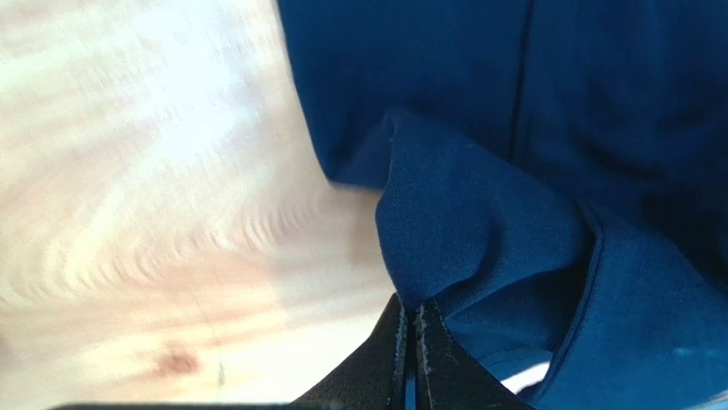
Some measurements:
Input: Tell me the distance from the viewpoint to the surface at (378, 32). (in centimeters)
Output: It's about 18.5 cm away.
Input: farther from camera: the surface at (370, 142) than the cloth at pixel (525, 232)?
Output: Yes
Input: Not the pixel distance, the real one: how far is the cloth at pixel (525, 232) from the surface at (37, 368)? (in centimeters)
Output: I'd say 20.4 cm.
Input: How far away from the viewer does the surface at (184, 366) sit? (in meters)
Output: About 0.233 m from the camera.
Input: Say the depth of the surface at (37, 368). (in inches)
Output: It's roughly 8.9 in from the lens.
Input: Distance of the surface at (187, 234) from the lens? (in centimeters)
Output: Around 20.9 cm.
